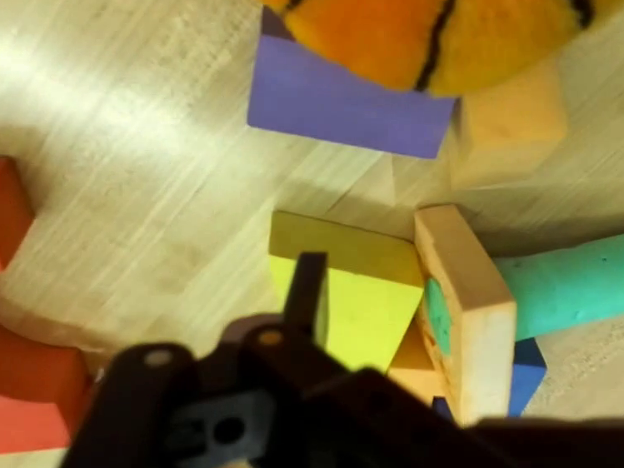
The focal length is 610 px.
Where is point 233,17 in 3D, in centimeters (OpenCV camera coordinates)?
(-3.1, -8.7, 24.7)

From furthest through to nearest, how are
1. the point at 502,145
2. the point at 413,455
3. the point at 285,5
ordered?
the point at 502,145 → the point at 285,5 → the point at 413,455

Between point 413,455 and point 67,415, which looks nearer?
point 413,455

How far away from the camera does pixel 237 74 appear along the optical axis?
0.856 feet

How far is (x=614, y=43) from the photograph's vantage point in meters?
0.250

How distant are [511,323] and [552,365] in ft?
0.509

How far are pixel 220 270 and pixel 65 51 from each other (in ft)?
0.407

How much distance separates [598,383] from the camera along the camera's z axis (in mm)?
382

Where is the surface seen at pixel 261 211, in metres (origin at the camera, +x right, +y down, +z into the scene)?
(-0.024, -0.011, 0.301)

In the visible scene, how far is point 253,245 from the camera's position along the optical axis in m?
0.313

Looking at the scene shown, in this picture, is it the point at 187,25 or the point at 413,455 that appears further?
the point at 187,25

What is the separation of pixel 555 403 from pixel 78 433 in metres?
0.365

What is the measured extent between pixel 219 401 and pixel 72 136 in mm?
199

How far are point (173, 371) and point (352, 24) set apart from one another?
10.0cm

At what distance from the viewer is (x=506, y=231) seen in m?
0.309

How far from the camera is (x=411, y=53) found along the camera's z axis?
159mm

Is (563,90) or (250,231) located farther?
(250,231)

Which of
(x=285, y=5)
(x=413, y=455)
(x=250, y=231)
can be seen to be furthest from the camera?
(x=250, y=231)

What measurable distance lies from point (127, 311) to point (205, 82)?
0.137 meters

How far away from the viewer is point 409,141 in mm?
237

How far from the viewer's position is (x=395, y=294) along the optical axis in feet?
0.924

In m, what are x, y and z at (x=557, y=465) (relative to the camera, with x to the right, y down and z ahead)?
(0.034, 0.033, 0.083)

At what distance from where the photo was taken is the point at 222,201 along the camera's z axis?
297 millimetres
